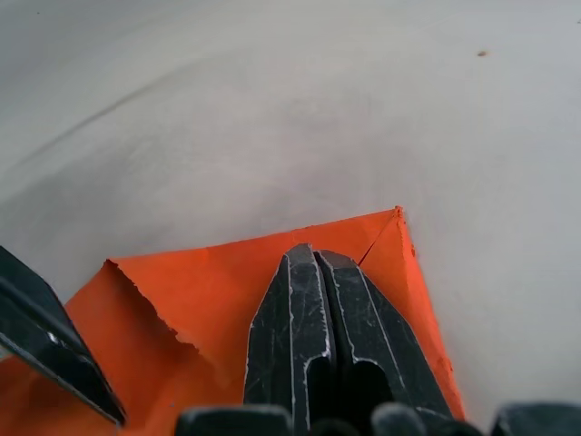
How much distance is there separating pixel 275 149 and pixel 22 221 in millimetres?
112

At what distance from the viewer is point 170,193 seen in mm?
133

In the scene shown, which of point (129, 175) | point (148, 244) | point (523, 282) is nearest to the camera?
point (523, 282)

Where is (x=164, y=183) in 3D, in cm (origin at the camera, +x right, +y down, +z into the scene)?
(-4.9, -1.2, 13.8)

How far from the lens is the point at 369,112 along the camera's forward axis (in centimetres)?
12.9

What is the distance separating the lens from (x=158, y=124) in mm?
160

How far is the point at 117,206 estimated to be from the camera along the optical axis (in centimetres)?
13.7

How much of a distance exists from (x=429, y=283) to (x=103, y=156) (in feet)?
0.47

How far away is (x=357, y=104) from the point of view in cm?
13.3

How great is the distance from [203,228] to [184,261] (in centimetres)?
1.2

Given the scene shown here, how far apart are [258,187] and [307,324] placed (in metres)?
0.07

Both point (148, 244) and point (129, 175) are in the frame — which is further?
point (129, 175)

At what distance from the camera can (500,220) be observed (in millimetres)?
93

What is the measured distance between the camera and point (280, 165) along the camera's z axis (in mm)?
127

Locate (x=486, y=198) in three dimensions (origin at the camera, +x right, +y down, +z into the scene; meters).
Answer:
(0.055, -0.005, 0.098)

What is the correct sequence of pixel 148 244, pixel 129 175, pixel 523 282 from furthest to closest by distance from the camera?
1. pixel 129 175
2. pixel 148 244
3. pixel 523 282

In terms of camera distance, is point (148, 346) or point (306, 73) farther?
point (306, 73)

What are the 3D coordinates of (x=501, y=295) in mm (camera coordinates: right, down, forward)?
(49, 19, 82)

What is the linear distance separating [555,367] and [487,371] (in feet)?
0.04

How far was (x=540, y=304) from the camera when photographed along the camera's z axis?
0.259ft

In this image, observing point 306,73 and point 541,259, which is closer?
point 541,259

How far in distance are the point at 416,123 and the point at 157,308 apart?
102mm

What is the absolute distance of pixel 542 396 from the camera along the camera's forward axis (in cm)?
6.9
